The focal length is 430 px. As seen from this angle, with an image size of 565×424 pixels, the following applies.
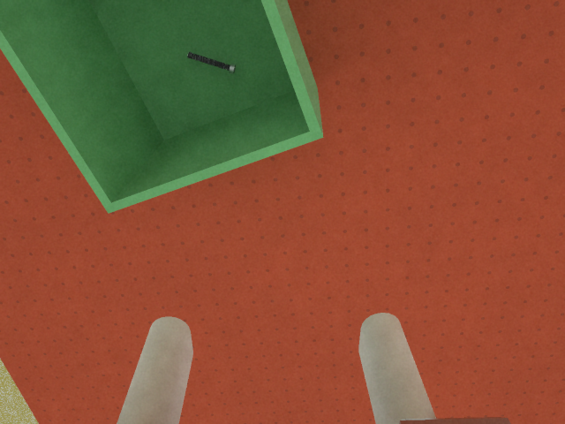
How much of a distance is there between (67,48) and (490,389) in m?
0.327

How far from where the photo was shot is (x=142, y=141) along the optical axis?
0.200 meters

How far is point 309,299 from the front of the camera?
273mm

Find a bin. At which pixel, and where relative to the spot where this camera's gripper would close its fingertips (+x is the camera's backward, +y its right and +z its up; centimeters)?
[160, 94], offset (-9.9, -5.8, 9.0)

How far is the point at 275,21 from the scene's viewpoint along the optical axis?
129mm

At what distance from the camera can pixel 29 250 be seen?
0.866ft

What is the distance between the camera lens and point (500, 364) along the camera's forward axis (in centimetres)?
29.3

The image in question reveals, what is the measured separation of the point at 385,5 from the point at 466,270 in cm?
15.6

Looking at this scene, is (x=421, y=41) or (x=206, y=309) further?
(x=206, y=309)

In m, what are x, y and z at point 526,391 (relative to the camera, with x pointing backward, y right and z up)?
(-0.304, 0.172, -0.127)

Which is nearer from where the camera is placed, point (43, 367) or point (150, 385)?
point (150, 385)

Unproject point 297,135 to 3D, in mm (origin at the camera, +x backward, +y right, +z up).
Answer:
(-146, 5, 26)

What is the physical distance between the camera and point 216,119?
21.6 cm

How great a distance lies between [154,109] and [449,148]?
15.1 centimetres

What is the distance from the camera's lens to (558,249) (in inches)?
9.73

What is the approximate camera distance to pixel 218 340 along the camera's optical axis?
29.3cm

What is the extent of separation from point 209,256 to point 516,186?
0.176 meters

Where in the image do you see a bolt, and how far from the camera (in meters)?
(213, 62), 0.200 meters

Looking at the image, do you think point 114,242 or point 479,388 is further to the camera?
point 479,388
